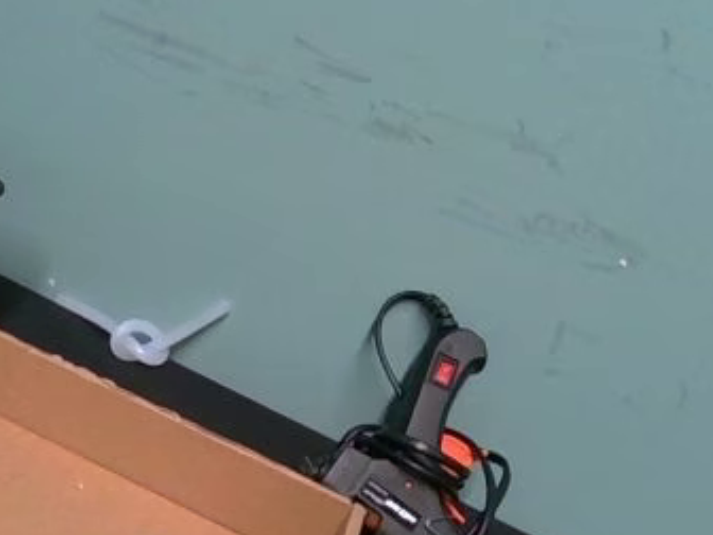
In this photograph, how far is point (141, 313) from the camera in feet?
1.447

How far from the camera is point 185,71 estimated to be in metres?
0.397

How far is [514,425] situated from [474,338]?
0.187ft

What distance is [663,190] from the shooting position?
35.9 cm

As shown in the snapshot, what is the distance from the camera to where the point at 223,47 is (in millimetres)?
390

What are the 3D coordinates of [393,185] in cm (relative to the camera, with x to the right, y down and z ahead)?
(1.6, -3.7, 38.7)

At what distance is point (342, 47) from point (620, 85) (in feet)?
0.388

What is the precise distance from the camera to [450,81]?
0.369 meters

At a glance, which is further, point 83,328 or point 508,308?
point 83,328

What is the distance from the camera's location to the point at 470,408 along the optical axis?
1.342 ft

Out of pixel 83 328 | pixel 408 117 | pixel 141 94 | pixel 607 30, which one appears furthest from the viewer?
pixel 83 328

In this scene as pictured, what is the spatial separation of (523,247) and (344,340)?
98 mm

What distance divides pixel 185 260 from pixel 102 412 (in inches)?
4.23

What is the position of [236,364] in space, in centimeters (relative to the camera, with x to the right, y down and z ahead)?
(-6.3, 5.1, 43.5)

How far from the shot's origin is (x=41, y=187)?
0.437 meters

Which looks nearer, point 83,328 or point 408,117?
point 408,117

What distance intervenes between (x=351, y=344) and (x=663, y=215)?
154mm

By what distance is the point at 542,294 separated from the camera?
384 mm

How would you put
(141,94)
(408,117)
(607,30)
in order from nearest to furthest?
(607,30) → (408,117) → (141,94)

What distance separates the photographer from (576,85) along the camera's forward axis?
35.7cm

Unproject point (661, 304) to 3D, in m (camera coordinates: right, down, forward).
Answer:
(0.133, 0.017, 0.373)

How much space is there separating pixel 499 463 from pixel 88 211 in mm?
243
